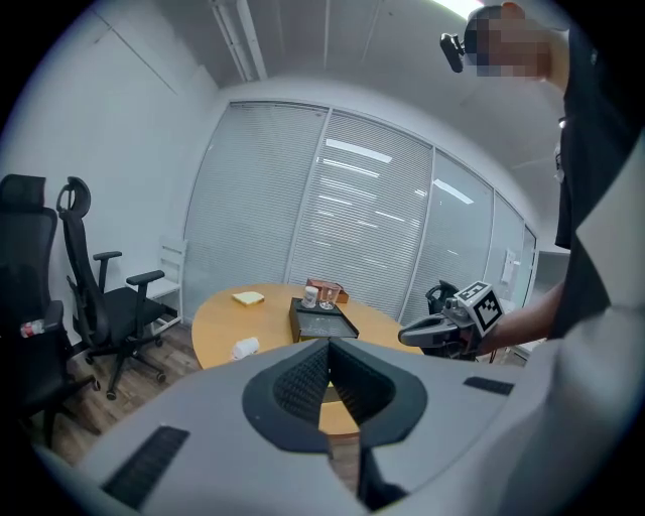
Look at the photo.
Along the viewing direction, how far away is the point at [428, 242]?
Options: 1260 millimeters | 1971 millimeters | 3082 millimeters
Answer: 1260 millimeters
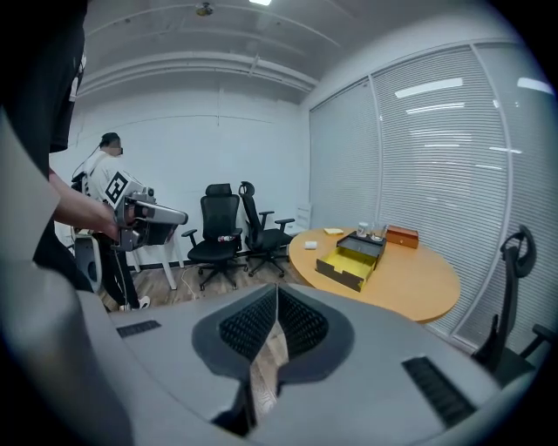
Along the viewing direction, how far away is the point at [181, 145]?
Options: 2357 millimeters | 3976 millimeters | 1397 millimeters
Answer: 1397 millimeters
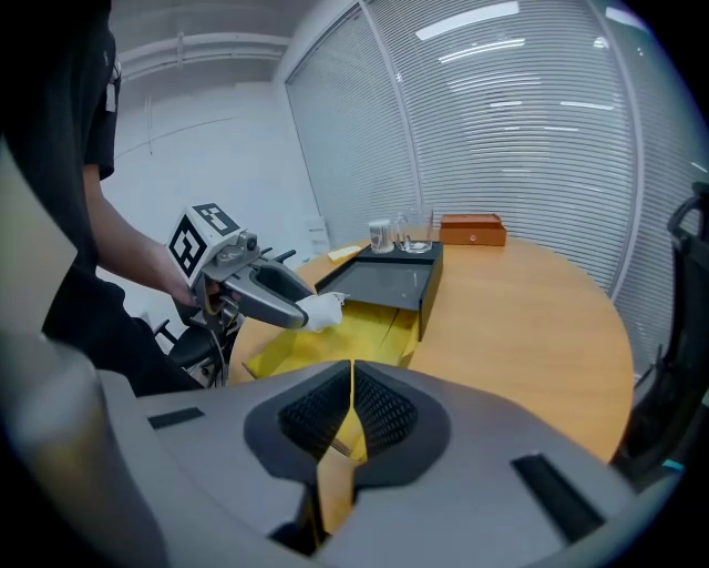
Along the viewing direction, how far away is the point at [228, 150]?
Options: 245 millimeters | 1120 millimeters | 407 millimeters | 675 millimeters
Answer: 1120 millimeters
